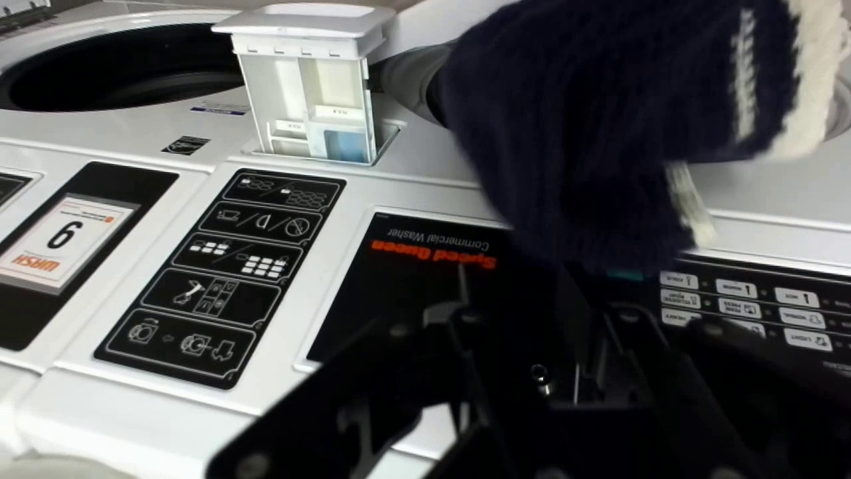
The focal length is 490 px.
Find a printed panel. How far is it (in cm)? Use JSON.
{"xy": [227, 276], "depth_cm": 36.5}
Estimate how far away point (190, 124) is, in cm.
56.5
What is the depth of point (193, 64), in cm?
102.7
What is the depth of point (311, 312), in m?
0.336
